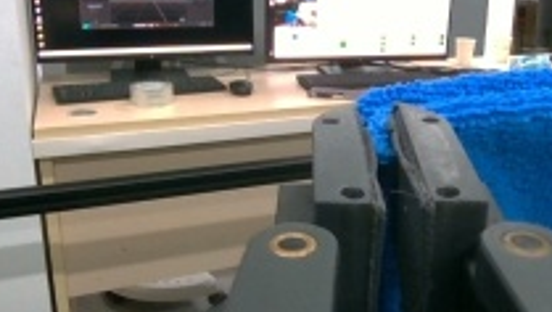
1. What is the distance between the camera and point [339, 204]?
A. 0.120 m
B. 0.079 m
B
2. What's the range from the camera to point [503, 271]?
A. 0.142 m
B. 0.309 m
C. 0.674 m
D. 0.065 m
D
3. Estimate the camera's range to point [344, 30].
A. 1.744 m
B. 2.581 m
A
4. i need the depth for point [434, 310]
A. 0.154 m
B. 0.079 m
B
